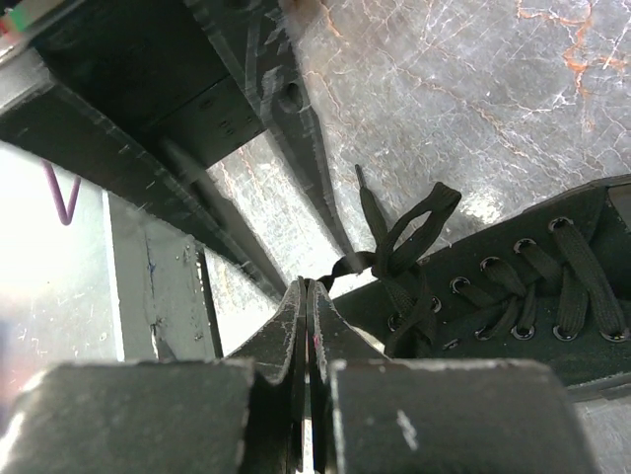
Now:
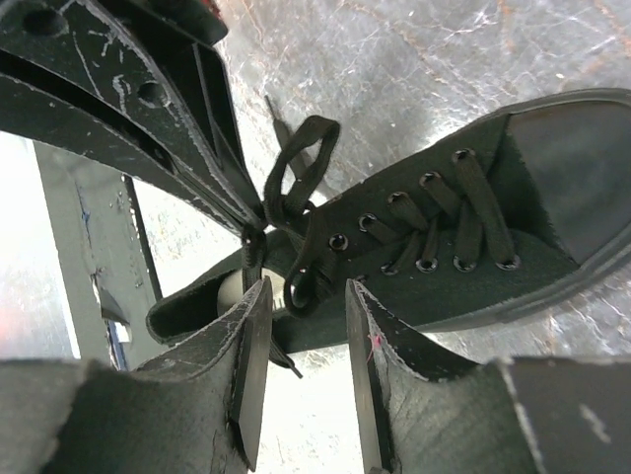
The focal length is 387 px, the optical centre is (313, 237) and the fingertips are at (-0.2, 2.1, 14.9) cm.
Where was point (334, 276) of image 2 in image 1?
[434, 338]
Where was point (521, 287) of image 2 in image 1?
[629, 361]
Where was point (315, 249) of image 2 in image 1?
[423, 309]
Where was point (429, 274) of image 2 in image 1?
[525, 341]
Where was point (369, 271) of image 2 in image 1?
[464, 335]
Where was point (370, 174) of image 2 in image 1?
[452, 239]
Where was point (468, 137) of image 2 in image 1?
[564, 207]
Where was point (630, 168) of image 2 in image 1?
out of view
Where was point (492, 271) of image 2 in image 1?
[597, 342]
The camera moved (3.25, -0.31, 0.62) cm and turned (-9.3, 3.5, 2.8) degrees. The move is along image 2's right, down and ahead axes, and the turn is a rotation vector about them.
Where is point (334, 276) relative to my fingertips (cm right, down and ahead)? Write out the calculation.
Match in image 1: (434, 338)
Lens distortion: small
Without the rotation = (434, 338) rotated by (9.3, -3.5, -2.8) degrees = (409, 267)
Parallax in x = 409 - 334 = 75 px
Pixels from centre = 409 - 313 = 96 px
Depth = (focal length × move right - pixels from centre × move ahead) / parallax = (387 × 3.25 - 96 × 0.62) / 75 = (1257.75 - 59.52) / 75 = 1198.23 / 75 = 16.0 cm
Right of the camera = (x - centre x) × depth / focal length = (334 - 313) × 16.0 / 387 = 0.9 cm
Down from the camera = (y - centre y) × depth / focal length = (276 - 237) × 16.0 / 387 = 1.6 cm
From the fingertips = (right, down, depth) - fingertips = (0.9, 1.6, 16.0) - (-0.2, 2.1, 14.9) = (1.1, -0.5, 1.1) cm
Between the fingers? maybe
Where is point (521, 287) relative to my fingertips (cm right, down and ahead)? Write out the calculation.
Match in image 1: (629, 361)
Lens distortion: small
Without the rotation = (629, 361) rotated by (9.3, -3.5, -2.8) degrees = (586, 277)
Parallax in x = 586 - 521 = 65 px
Pixels from centre = 586 - 313 = 273 px
Depth = (focal length × move right - pixels from centre × move ahead) / parallax = (387 × 3.25 - 273 × 0.62) / 65 = (1257.75 - 169.26) / 65 = 1088.49 / 65 = 16.7 cm
Right of the camera = (x - centre x) × depth / focal length = (521 - 313) × 16.7 / 387 = 9.0 cm
Down from the camera = (y - centre y) × depth / focal length = (287 - 237) × 16.7 / 387 = 2.2 cm
From the fingertips = (right, down, depth) - fingertips = (9.0, 2.2, 16.7) - (-0.2, 2.1, 14.9) = (9.2, 0.1, 1.8) cm
Between the fingers? no
